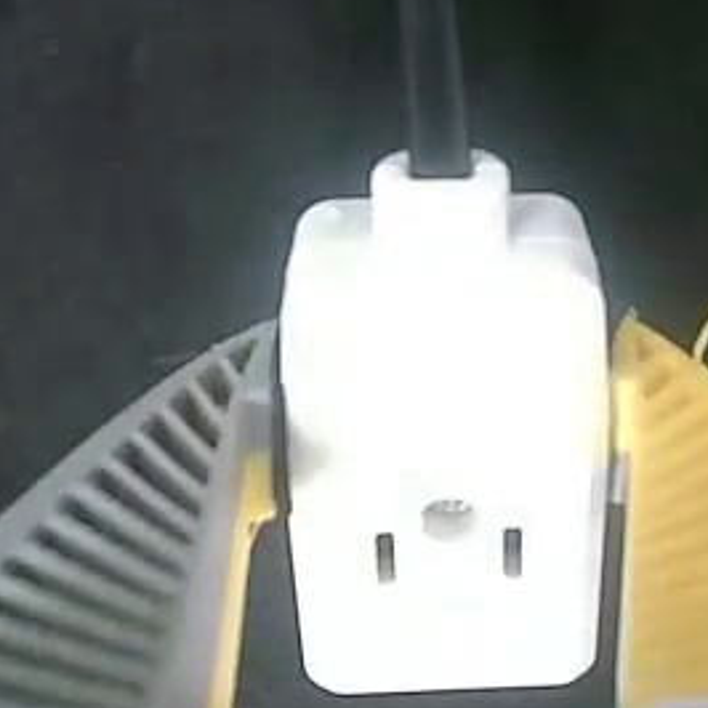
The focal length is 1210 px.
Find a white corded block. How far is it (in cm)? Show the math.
Position in the image: (440, 326)
Edge pixels: (289, 428), (608, 414)
Size in the image = sqrt((608 - 289)^2 + (428 - 414)^2) = 319 px
Real size: about 3.0 cm
Distance from the camera = focal length * real size / size in the image = 1210 * 3.0 / 319 = 11.4 cm
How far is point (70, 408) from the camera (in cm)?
15.3
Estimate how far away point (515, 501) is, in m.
0.12
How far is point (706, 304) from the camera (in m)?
0.15
